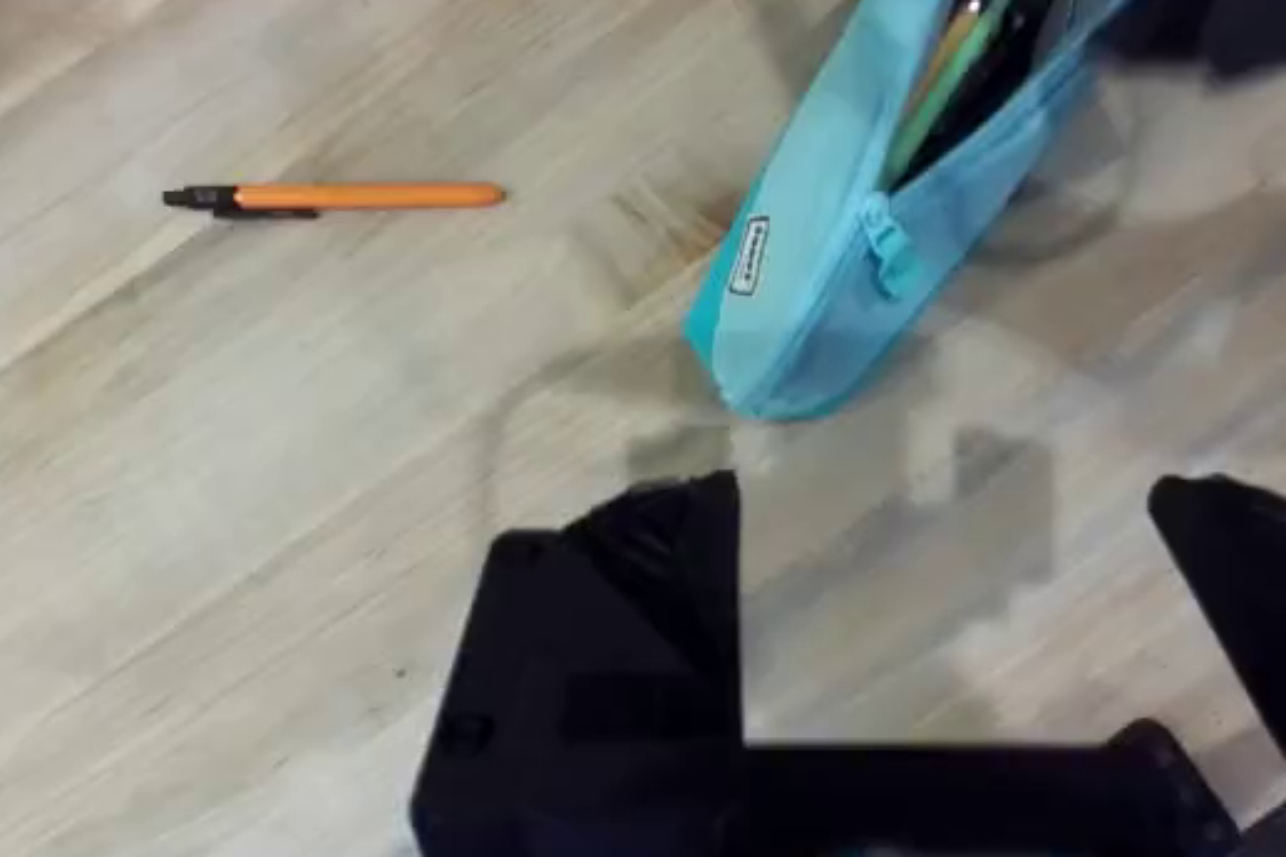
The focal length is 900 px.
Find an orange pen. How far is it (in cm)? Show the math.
Pixel: (353, 197)
Endpoints: (165, 203), (502, 199)
Apparent span = √((502 − 165)² + (203 − 199)²) = 337 px
Physical span ≈ 14.7 cm
Distance = focal length × physical span / apparent span = 900 × 14.7 / 337 = 39.3 cm
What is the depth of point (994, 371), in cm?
41.1
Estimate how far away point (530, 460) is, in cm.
40.6
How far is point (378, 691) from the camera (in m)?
0.405
